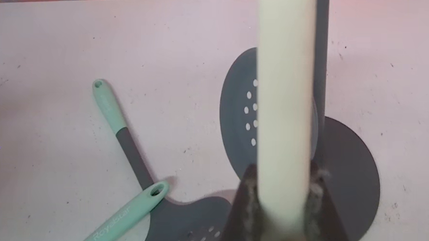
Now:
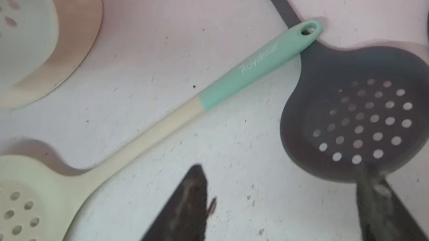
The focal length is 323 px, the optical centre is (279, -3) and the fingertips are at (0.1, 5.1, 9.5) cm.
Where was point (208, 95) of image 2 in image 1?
out of view
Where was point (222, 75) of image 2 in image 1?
out of view
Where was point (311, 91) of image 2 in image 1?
out of view
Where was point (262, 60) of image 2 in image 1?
[114, 225]
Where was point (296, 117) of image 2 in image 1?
out of view
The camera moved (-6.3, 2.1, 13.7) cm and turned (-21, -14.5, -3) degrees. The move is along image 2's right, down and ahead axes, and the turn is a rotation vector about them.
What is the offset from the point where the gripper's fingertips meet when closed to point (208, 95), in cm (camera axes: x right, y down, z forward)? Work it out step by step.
Same point in image 1: out of view, so can't triangulate
Depth by eye ≈ 26.3 cm
Right of the camera ≈ -5.7 cm
Down from the camera ≈ 7.4 cm
Offset = (right, down, depth) - fingertips = (-5.7, 7.4, 26.3) - (0.1, 5.1, 9.5) = (-5.8, 2.3, 16.8) cm
Is that point where the fingertips would close? no
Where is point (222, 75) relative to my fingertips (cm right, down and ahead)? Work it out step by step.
Same point in image 1: out of view, so can't triangulate
Depth by eye ≈ 28.3 cm
Right of the camera ≈ -5.0 cm
Down from the camera ≈ 6.3 cm
Offset = (right, down, depth) - fingertips = (-5.0, 6.3, 28.3) - (0.1, 5.1, 9.5) = (-5.1, 1.2, 18.8) cm
Is that point where the fingertips would close? no
